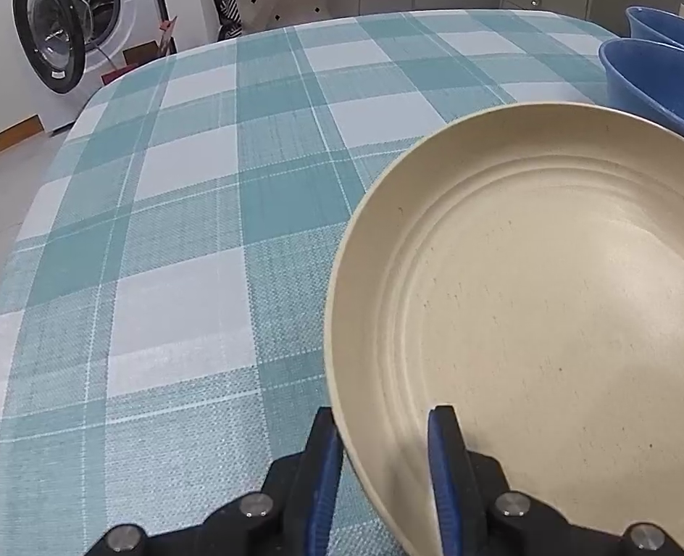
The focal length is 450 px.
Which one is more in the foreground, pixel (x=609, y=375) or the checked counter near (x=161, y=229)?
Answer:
Pixel (x=609, y=375).
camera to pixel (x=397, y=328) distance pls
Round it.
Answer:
About 14cm.
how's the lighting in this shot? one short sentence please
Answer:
it's bright enough to see everything clearly, with a soft shine on the right side of the plate.
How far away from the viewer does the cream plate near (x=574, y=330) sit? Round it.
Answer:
About 14cm.
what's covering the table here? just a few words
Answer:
a teal and white checked tablecloth
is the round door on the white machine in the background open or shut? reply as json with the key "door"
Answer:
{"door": "open"}
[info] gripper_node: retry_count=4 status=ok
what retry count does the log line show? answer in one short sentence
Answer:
the log line shows a retry count of 4.
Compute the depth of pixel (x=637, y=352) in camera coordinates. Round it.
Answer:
About 14cm.
